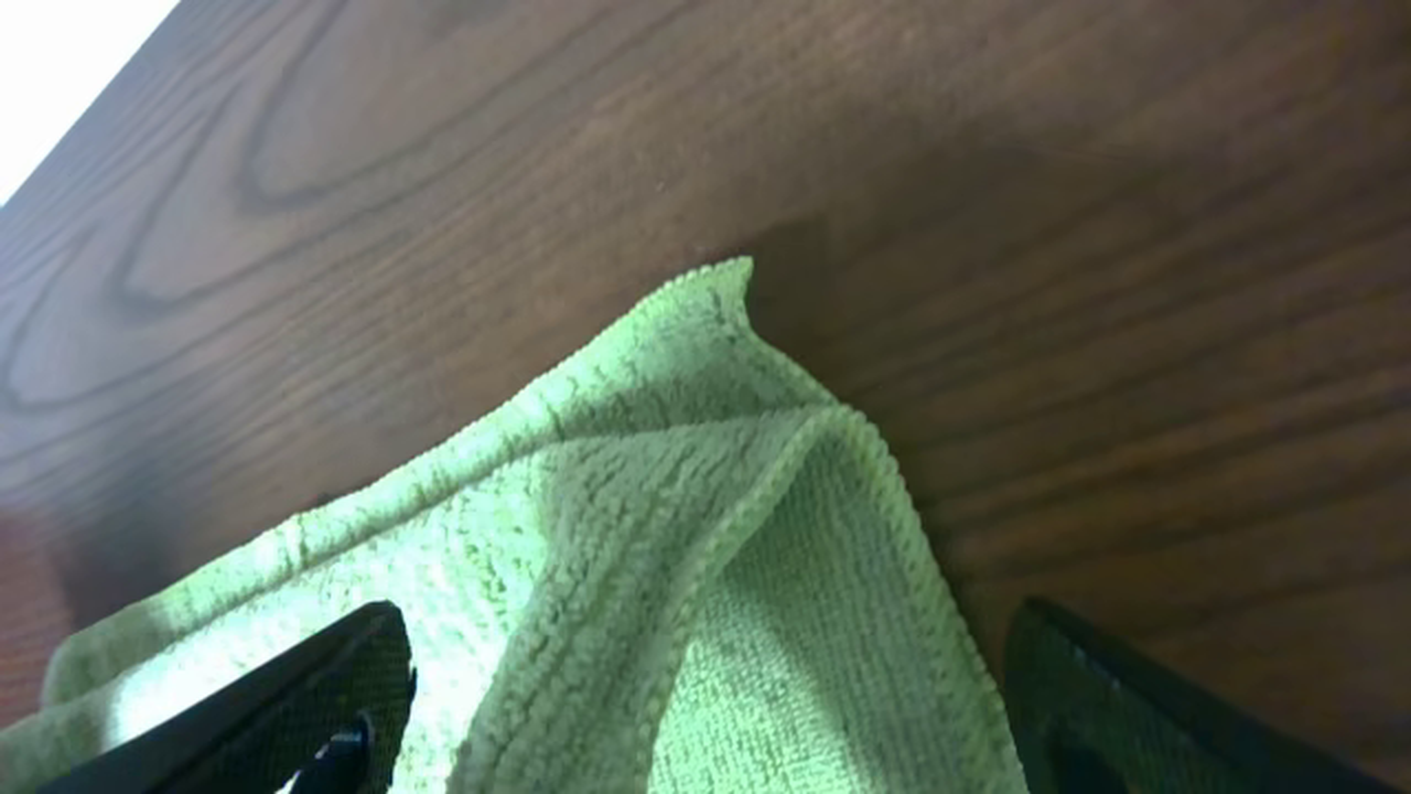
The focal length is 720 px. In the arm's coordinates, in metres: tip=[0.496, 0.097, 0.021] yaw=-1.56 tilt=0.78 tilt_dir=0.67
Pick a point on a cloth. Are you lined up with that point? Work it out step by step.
Cloth: pixel (644, 552)
Spot straight below the gripper: (697, 656)
Gap right in the picture ≈ -0.008 m
Gap up in the picture ≈ 0.013 m
Picture right, in the arm's axes = (cos(yaw), sin(yaw)) = (cos(-1.56), sin(-1.56)) = (0.011, -1.000)
Picture up, in the arm's axes = (-sin(yaw), cos(yaw)) = (1.000, 0.011)
Move = gap right · picture right + gap up · picture up = -0.008 · (0.011, -1.000) + 0.013 · (1.000, 0.011) = (0.013, 0.008) m
Goal = tip + move = (0.496, 0.097) + (0.013, 0.008) = (0.509, 0.105) m
Length of the move = √(0.013² + 0.008²) = 0.015 m
Lined up (within 0.02 m)? 0.015 < 0.02, so yes
